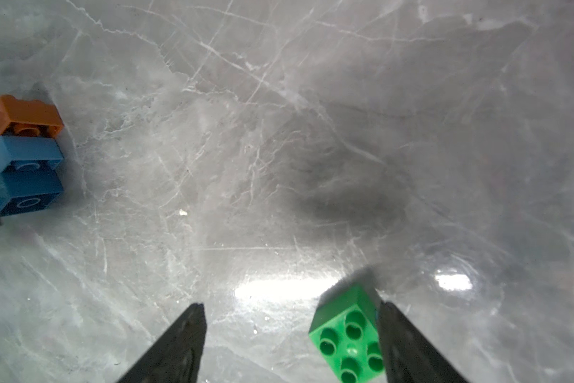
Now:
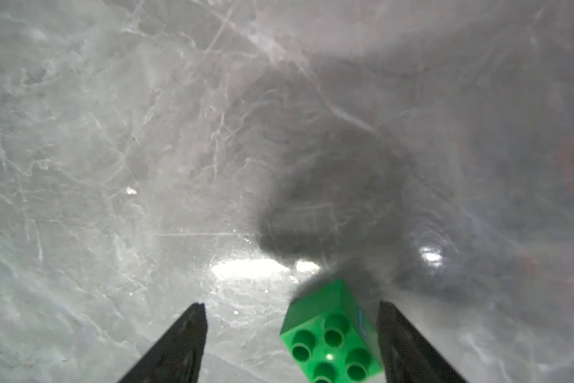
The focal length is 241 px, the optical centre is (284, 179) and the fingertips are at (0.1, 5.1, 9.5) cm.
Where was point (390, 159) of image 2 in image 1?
[394, 183]
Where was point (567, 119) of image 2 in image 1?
[539, 148]
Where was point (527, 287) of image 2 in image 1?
[524, 294]
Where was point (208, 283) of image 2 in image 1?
[244, 291]
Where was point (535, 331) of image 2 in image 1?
[537, 335]
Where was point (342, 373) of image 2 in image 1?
[364, 366]
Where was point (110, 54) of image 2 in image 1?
[172, 107]
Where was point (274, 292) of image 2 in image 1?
[300, 299]
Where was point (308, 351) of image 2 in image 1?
[333, 345]
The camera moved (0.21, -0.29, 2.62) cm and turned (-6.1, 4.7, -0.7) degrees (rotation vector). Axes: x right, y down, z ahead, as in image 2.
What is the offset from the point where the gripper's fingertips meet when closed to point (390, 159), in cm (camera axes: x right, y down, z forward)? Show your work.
Match in image 1: (394, 183)
Lens distortion: small
Without the rotation = (394, 183) rotated by (6.1, -4.7, 0.7) degrees = (371, 159)
Parallax in x = 371 - 390 = -19 px
Pixels from centre = 371 - 284 = 87 px
Depth = (focal length · move right - pixels from centre · move ahead) / parallax = (241 · 0.21 - 87 · 2.62) / (-19) = (50.61 - 227.94) / (-19) = -177.33 / (-19) = 9.3 cm
Right of the camera = (x - centre x) · depth / focal length = (390 - 284) · 9.3 / 241 = 4.1 cm
Down from the camera = (y - centre y) · depth / focal length = (159 - 179) · 9.3 / 241 = -0.8 cm
From the fingertips = (right, down, depth) - fingertips = (4.1, -0.8, 9.3) - (0.1, 5.1, 9.5) = (4.0, -5.9, -0.2) cm
Would the fingertips close on that exact spot? no
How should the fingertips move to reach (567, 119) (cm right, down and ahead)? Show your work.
Match in image 1: (539, 148)
Lens distortion: small
Without the rotation = (539, 148) rotated by (6.1, -4.7, 0.7) degrees = (505, 128)
Parallax in x = 505 - 567 = -62 px
Pixels from centre = 505 - 284 = 221 px
Depth = (focal length · move right - pixels from centre · move ahead) / parallax = (241 · 0.21 - 221 · 2.62) / (-62) = (50.61 - 579.02) / (-62) = -528.41 / (-62) = 8.5 cm
Right of the camera ≈ 10.1 cm
Down from the camera ≈ -1.9 cm
From the fingertips = (right, down, depth) - fingertips = (10.1, -1.9, 8.5) - (0.1, 5.1, 9.5) = (10.0, -7.0, -1.0) cm
Would the fingertips close on that exact spot? no
